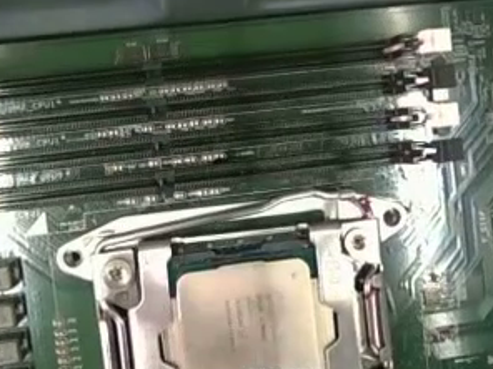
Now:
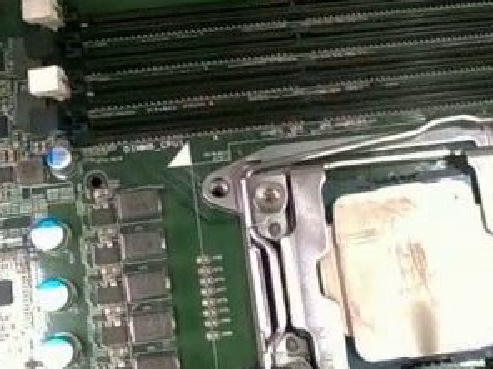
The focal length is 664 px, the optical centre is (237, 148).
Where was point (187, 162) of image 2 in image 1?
[43, 231]
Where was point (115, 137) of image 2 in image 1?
out of view
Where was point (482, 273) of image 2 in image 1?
[312, 341]
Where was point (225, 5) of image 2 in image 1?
[81, 73]
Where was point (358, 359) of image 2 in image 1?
out of view
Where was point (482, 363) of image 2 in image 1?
out of view
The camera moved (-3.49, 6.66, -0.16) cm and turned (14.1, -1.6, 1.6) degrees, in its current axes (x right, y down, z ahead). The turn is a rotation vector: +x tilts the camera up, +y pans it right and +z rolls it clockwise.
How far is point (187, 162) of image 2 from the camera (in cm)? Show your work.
Same point in image 1: (43, 231)
Lens distortion: small
Corrected for the turn = (43, 231) rotated by (-14.1, 1.6, -1.6) degrees = (56, 410)
Disparity in y = 410 - 162 = 248 px
Pixels from centre = 410 - 148 = 262 px
Depth = (focal length * move down - pixels from centre * move ahead) / disparity = (664 * 6.66 - 262 * (-0.16)) / 248 = (4422.24 - (-41.92)) / 248 = 4464.16 / 248 = 18.0 cm
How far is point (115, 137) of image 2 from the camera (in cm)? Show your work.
Same point in image 1: out of view, so can't triangulate
Depth by eye ~ 17.7 cm
